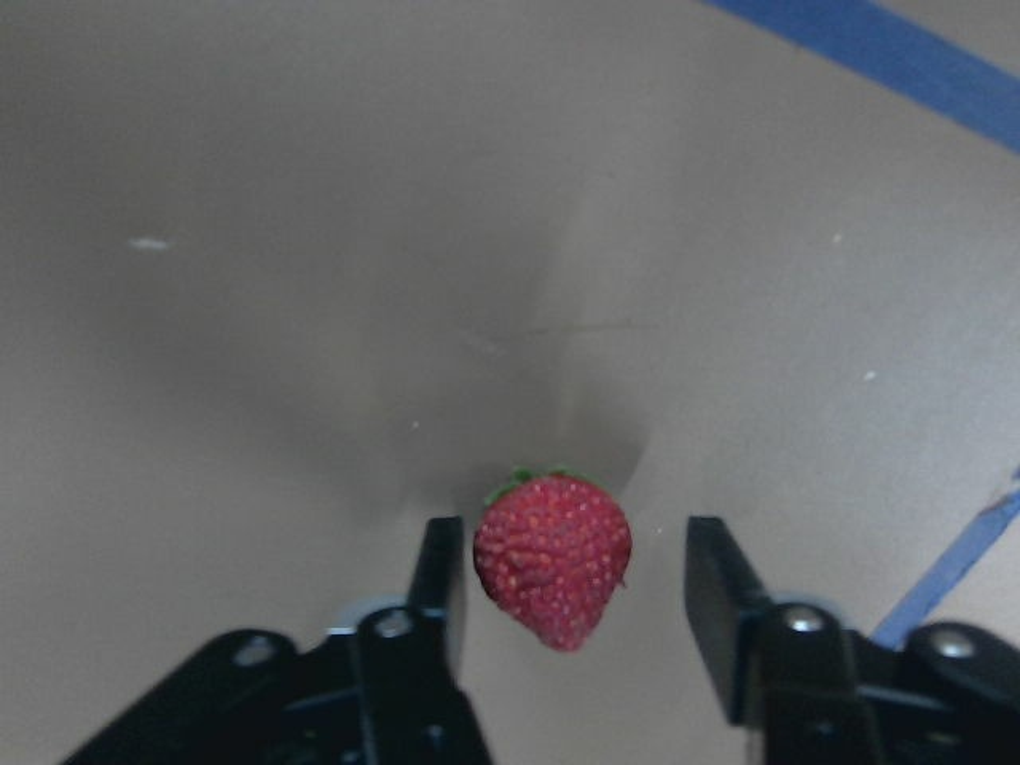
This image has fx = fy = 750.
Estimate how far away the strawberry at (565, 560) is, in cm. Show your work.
Actual size ≈ 3.0 cm
Edges: (486, 501), (611, 595)
Size in pixels = √((611 − 486)² + (595 − 501)²) = 156 px
Depth = focal length × actual size ÷ size in pixels = 750 × 3.0 ÷ 156 = 14.4 cm
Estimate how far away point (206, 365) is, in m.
0.139
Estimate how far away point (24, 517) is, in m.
0.154
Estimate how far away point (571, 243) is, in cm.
13.1
